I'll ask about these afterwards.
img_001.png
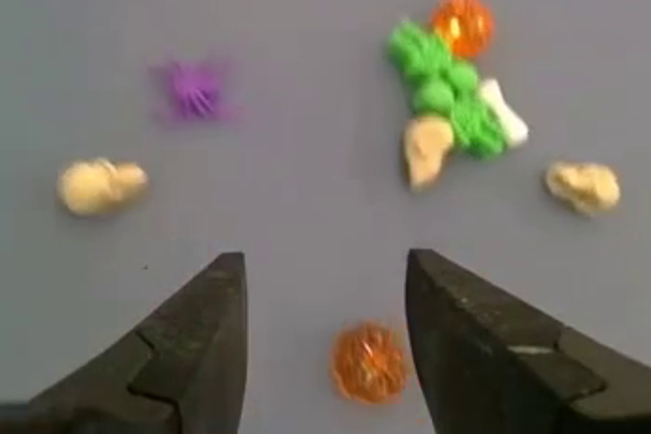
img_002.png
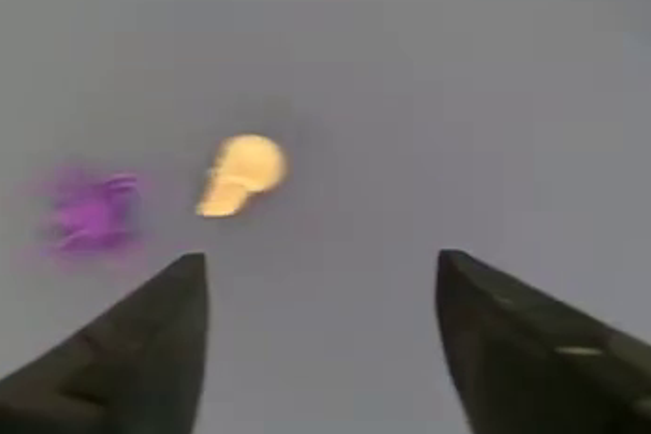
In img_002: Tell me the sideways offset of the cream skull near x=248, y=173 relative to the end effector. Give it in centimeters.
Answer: Left: 1.4 centimetres
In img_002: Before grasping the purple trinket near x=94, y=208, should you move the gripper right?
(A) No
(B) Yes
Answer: A
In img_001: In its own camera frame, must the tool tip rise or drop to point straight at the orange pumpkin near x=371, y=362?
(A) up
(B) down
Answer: B
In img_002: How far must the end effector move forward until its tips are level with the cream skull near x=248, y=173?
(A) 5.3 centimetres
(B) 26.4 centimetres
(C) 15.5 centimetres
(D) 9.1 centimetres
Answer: A
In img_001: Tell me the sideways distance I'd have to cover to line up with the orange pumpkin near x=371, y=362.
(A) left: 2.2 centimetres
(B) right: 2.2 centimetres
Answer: B
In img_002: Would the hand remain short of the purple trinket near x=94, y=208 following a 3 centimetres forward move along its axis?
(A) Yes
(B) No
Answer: A
